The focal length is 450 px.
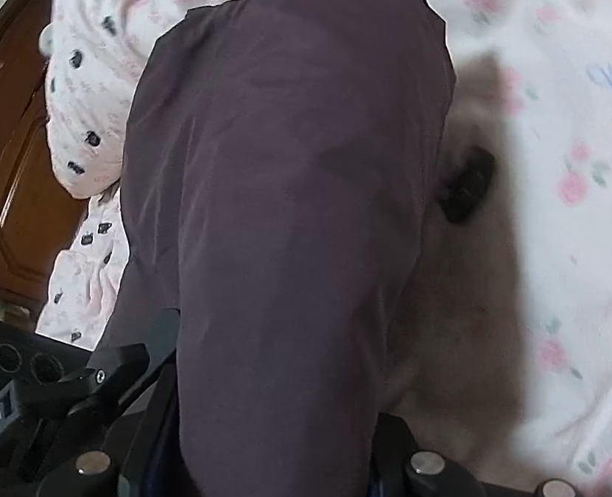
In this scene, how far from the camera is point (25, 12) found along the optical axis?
3.746ft

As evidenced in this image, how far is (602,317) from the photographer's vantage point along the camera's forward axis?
0.12m

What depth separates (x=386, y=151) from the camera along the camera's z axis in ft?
0.34

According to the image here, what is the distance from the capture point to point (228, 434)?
0.281ft

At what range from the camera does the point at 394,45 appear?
0.11 m

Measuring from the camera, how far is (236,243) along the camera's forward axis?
0.322ft

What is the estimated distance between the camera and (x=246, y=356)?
89 mm

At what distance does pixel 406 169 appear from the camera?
0.348 ft

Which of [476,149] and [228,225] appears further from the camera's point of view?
[476,149]

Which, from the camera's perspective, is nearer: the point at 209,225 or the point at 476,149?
the point at 209,225

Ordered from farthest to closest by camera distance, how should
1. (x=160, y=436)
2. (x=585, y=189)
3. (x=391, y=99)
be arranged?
(x=585, y=189), (x=391, y=99), (x=160, y=436)

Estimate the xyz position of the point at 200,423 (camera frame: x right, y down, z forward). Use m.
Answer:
(-0.022, 0.037, 0.089)

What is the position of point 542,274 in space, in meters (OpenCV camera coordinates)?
(0.078, 0.008, 0.135)

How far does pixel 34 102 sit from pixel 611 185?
4.840 ft

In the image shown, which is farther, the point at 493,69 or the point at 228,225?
the point at 493,69

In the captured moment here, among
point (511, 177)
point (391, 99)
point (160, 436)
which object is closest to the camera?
point (160, 436)

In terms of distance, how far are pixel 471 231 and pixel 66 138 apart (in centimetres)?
71.9

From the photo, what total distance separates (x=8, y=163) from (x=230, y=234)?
1375mm

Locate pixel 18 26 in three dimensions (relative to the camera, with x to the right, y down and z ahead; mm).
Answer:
(-921, -749, 1137)

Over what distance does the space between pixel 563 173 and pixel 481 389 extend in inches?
3.09

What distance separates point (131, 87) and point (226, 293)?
0.56 m

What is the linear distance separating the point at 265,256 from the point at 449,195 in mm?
107

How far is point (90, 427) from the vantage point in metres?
0.13
